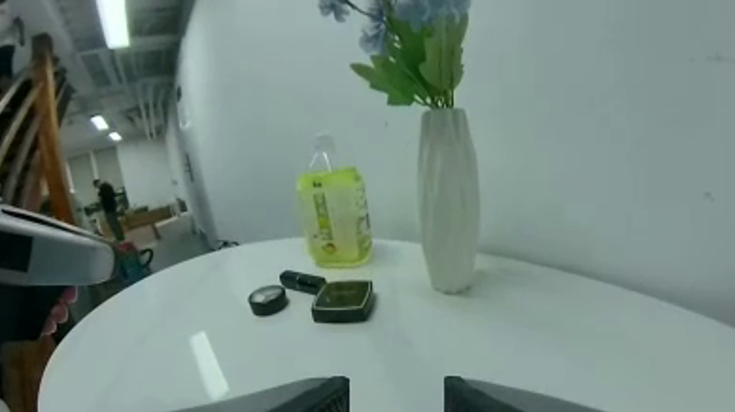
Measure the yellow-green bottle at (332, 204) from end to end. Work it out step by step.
Physical size ~ 20.3 cm
Opposite edges: (322, 134), (341, 265)
Apparent size = sqrt((341 - 322)**2 + (265 - 134)**2) = 132 px
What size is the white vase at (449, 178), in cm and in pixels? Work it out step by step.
Physical size ~ 20.9 cm
Opposite edges: (449, 108), (449, 291)
Apparent size = 291 - 108 = 183 px
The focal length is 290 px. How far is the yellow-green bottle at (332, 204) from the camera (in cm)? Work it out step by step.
Distance = focal length * physical size / apparent size = 290 * 20.3 / 132 = 44.6 cm
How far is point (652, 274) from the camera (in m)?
0.281
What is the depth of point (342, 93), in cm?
60.5
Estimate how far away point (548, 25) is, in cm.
28.0
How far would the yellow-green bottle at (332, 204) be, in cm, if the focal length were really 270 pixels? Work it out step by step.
Distance = focal length * physical size / apparent size = 270 * 20.3 / 132 = 41.5 cm
